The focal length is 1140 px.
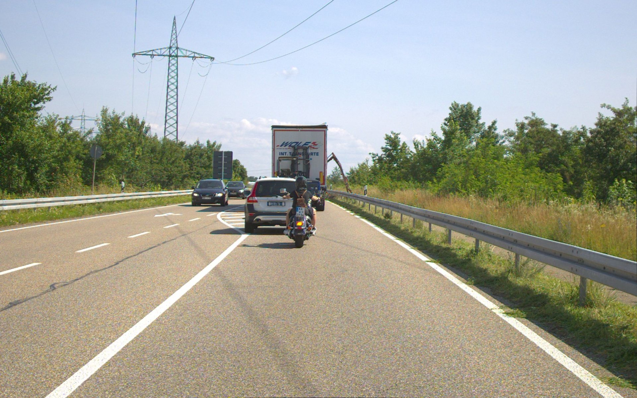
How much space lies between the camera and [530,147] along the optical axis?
70.6 m

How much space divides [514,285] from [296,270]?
15.1ft

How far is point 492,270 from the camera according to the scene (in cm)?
1784

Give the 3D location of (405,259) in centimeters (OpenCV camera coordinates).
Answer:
(169, 121, 2150)

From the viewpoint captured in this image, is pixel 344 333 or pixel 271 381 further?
pixel 344 333

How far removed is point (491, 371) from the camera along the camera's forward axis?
906 centimetres

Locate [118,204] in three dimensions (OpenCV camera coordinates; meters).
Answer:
(-8.74, 0.42, 50.29)

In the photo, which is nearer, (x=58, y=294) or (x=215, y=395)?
(x=215, y=395)

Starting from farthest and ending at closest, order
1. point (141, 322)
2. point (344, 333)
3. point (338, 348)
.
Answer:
point (141, 322) > point (344, 333) > point (338, 348)

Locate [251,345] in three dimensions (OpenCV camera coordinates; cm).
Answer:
(-59, 135, 1028)

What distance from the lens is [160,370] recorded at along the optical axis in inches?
351

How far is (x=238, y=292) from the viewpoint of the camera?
49.7 ft

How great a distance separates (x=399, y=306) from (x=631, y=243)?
1073cm

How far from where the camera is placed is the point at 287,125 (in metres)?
52.7

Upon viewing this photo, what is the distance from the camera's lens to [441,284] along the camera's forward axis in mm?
16434

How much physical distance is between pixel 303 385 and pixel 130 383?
4.20 feet

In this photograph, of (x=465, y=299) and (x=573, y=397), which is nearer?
(x=573, y=397)

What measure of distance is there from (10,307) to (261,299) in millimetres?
3077

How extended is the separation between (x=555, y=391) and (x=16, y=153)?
157 ft

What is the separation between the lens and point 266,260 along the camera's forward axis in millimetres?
20973

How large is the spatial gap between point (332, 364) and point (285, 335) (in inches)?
72.2

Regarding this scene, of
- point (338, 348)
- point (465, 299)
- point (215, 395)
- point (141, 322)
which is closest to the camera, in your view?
point (215, 395)

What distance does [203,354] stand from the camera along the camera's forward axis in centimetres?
982
